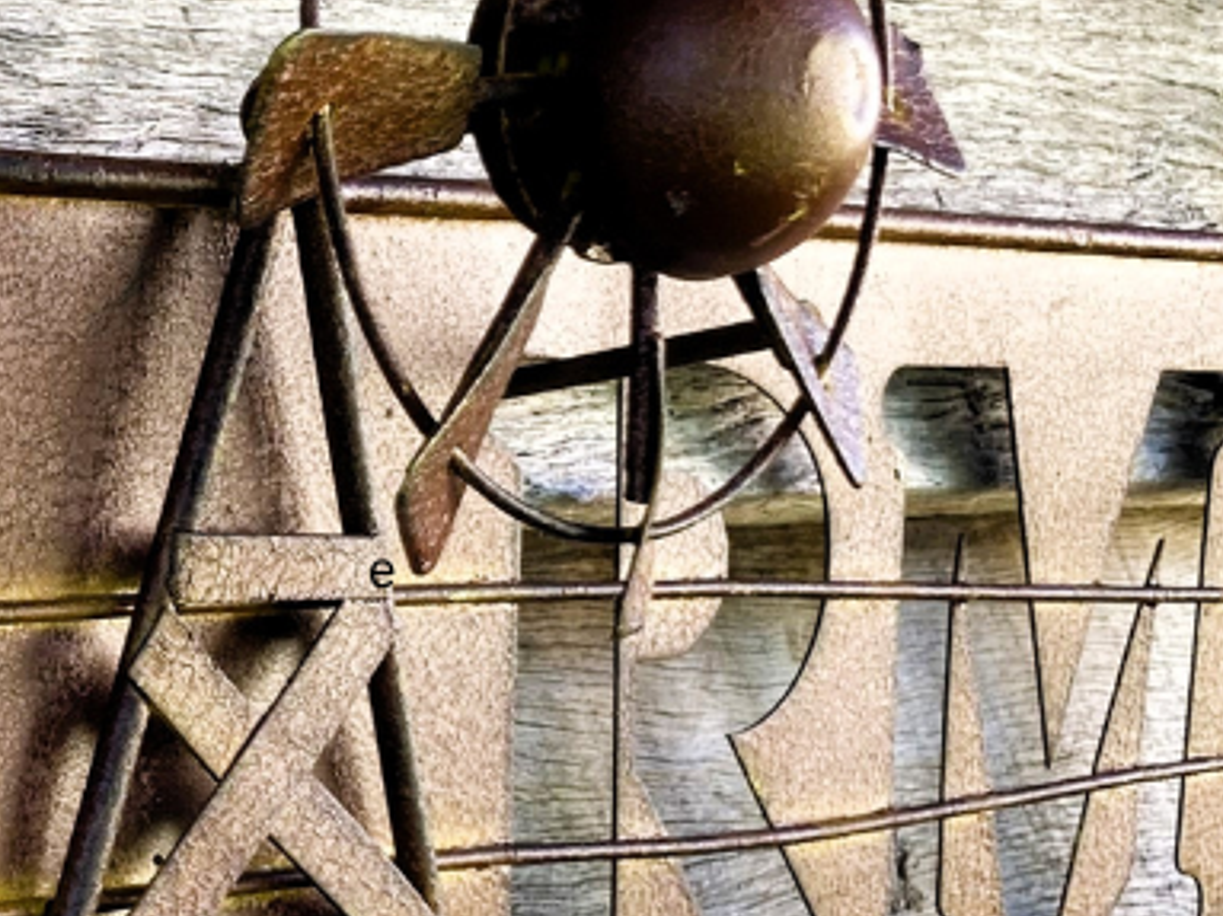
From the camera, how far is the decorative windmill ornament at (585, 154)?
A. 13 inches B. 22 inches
B.
